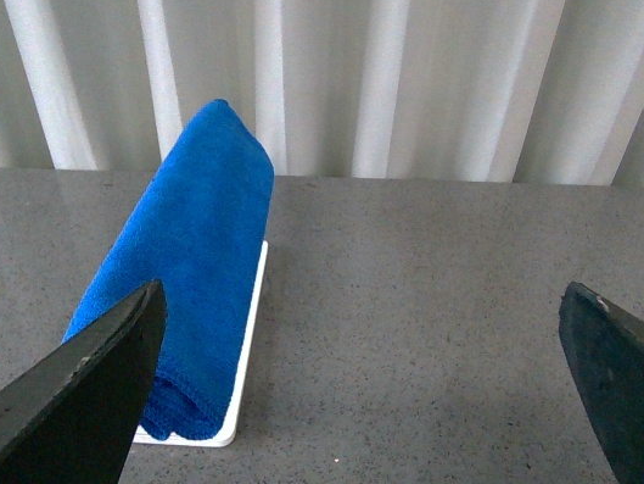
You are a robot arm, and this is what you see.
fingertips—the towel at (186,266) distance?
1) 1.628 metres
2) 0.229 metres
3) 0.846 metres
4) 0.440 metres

2

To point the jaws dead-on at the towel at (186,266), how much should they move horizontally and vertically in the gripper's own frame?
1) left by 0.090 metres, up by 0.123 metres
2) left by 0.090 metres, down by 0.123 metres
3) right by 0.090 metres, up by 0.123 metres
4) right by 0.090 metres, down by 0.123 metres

2

